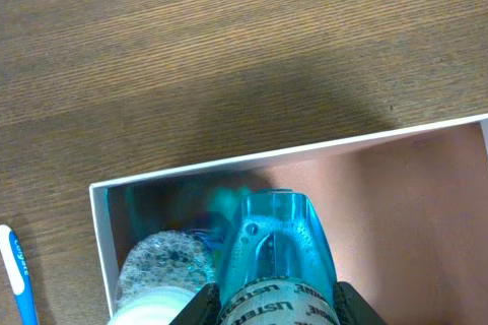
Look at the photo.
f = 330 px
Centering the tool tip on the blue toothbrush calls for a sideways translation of 19.1 cm left.
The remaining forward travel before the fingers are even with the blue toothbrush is 11.7 cm.
